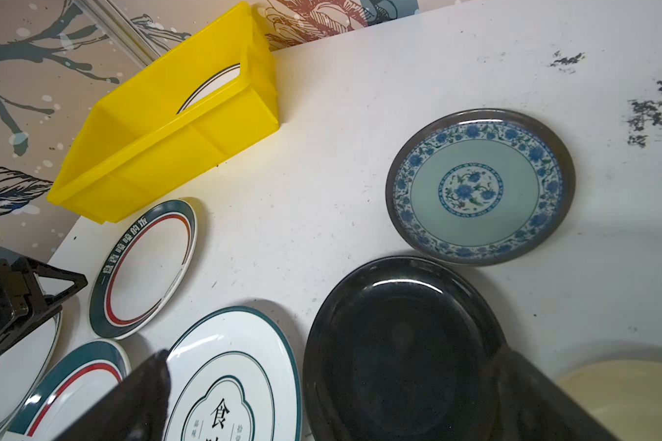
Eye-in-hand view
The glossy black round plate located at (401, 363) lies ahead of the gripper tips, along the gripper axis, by 101 mm.
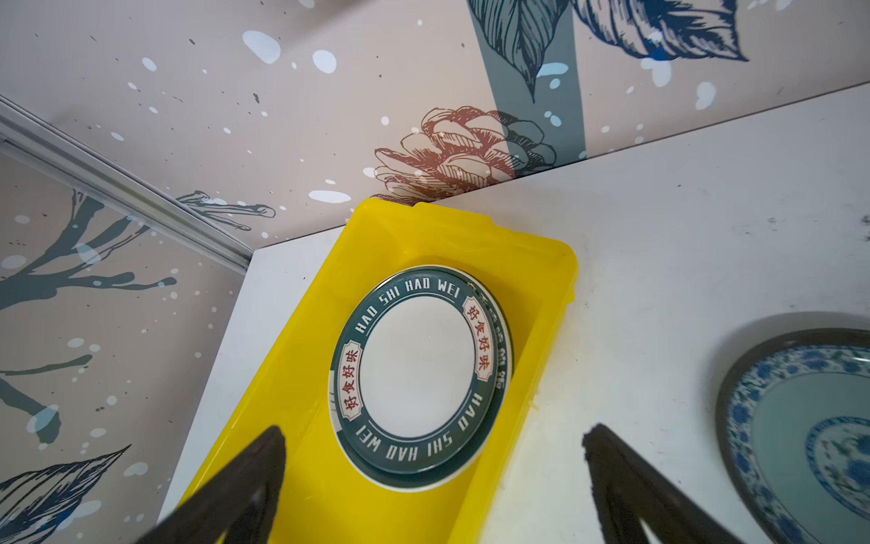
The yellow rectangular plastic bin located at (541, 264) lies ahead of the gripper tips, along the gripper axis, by 154 mm.
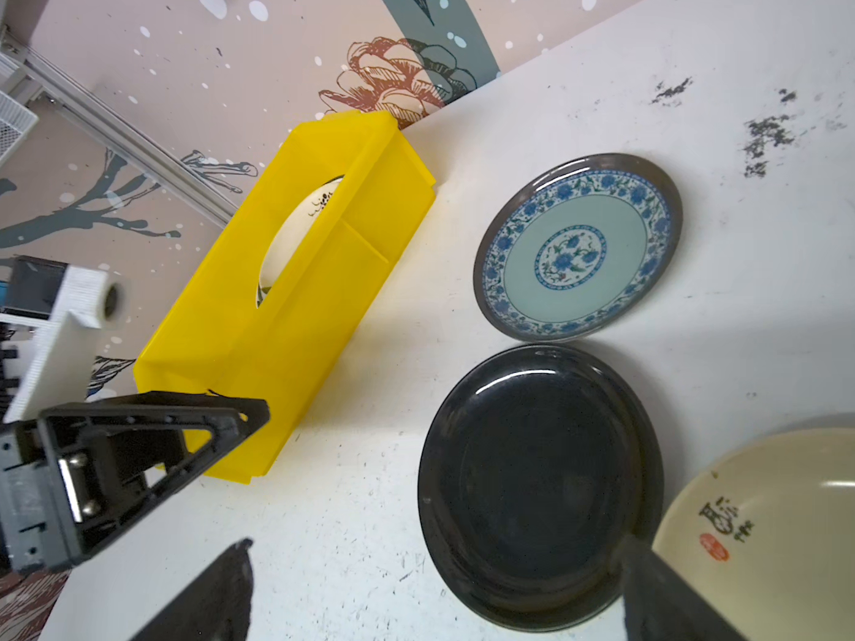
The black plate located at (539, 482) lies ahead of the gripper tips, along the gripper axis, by 121 mm.
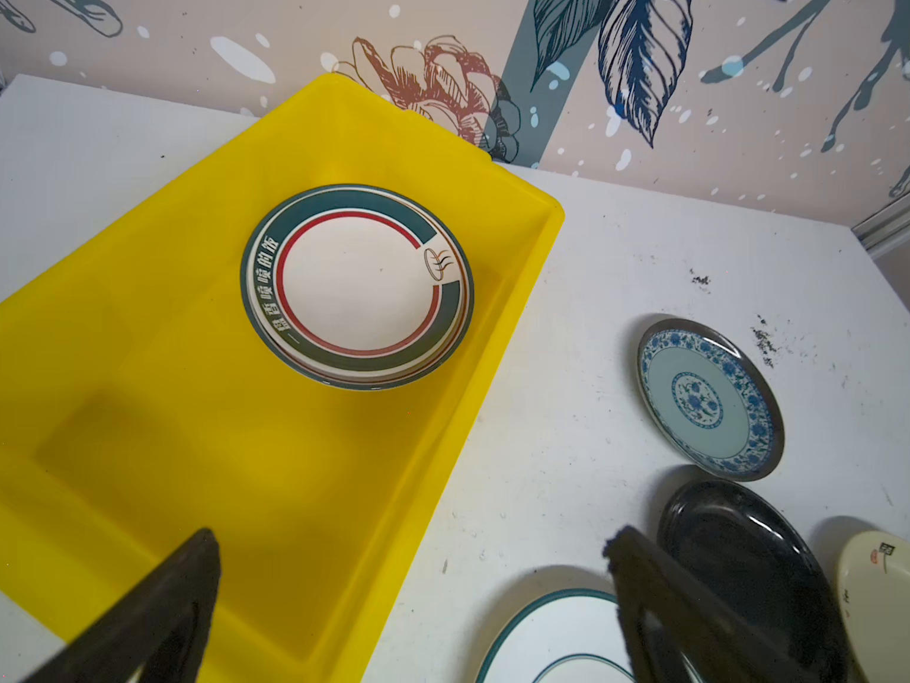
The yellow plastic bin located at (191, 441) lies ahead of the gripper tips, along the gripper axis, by 151 mm.
